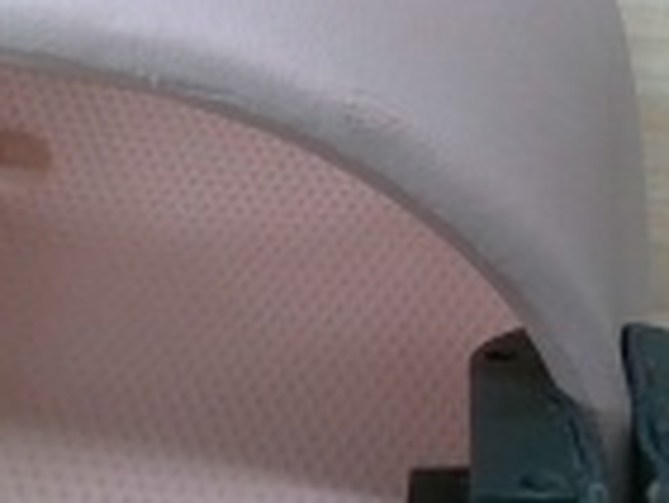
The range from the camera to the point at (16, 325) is 16 centimetres.
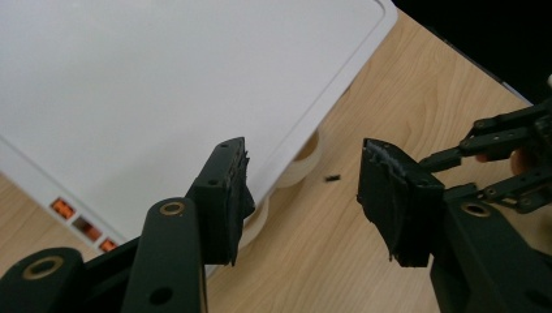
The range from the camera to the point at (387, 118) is 39 centimetres.
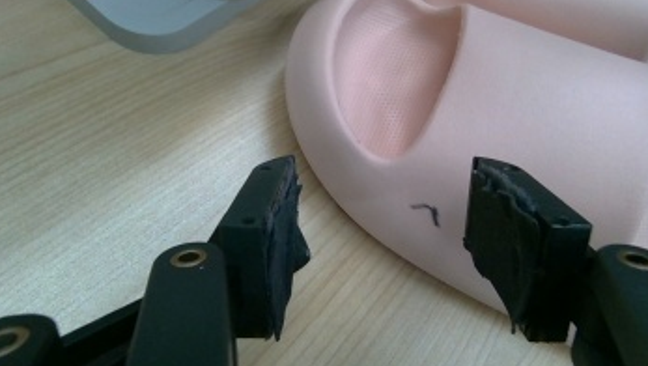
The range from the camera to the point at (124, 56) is 17 centimetres.
